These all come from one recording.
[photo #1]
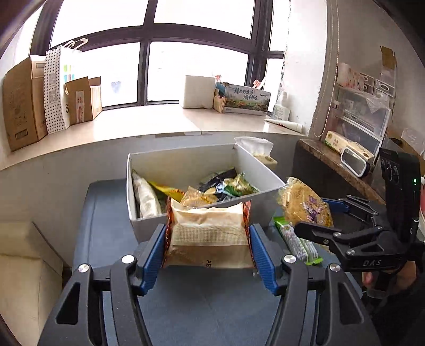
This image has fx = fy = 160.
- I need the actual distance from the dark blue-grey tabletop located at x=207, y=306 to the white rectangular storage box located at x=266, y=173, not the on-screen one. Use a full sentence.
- In the real scene, the dark blue-grey tabletop located at x=207, y=306 and the white rectangular storage box located at x=266, y=173 are separated by 0.296 m, point to point.
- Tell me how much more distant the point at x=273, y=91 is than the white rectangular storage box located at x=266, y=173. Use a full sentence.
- Measured from the camera, the point at x=273, y=91 sits behind the white rectangular storage box located at x=266, y=173 by 0.507 m.
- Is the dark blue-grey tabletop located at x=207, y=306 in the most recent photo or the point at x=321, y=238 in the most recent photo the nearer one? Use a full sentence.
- Looking at the dark blue-grey tabletop located at x=207, y=306 in the most recent photo and the point at x=321, y=238 in the most recent photo, what sits nearer the lens is the point at x=321, y=238 in the most recent photo.
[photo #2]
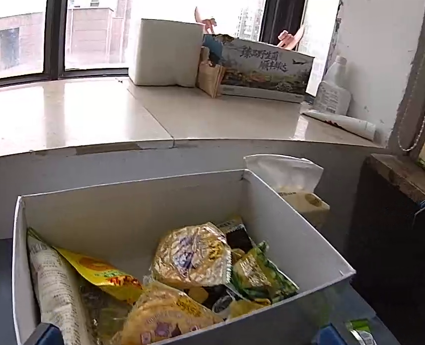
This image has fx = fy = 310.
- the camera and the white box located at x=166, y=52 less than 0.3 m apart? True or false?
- false
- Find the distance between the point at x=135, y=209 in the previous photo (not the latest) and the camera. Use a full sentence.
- The depth of the point at x=135, y=209 in the previous photo (not the latest) is 0.253 m.
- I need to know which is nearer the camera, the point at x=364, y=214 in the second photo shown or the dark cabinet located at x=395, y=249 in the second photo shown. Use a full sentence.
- Of the point at x=364, y=214 in the second photo shown and the dark cabinet located at x=395, y=249 in the second photo shown, the camera is closer to the point at x=364, y=214 in the second photo shown.
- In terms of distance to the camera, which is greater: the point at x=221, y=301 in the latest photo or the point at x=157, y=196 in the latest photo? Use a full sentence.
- Of the two, the point at x=221, y=301 in the latest photo and the point at x=157, y=196 in the latest photo, the farther is the point at x=157, y=196 in the latest photo.
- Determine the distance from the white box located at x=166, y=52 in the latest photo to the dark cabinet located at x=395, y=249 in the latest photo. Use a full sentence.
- The distance of the white box located at x=166, y=52 in the latest photo from the dark cabinet located at x=395, y=249 in the latest photo is about 1.079 m.
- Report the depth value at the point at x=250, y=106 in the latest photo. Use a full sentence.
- The distance between the lens and the point at x=250, y=106 in the latest photo is 0.736 m.
